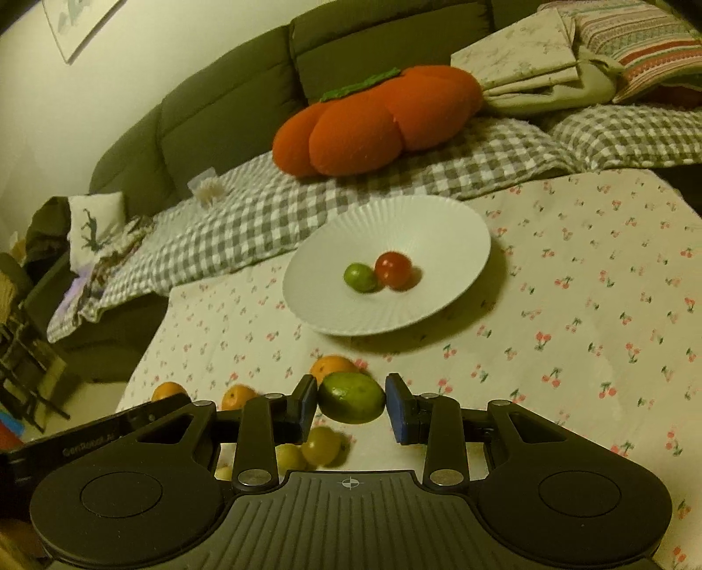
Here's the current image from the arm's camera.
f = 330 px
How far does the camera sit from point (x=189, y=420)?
0.079 m
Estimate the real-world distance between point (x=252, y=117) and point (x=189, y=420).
0.986 m
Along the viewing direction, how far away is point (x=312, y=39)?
0.717 m
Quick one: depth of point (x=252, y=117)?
0.832 m
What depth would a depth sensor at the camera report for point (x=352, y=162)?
0.393 m
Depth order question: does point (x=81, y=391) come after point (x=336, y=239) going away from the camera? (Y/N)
Y
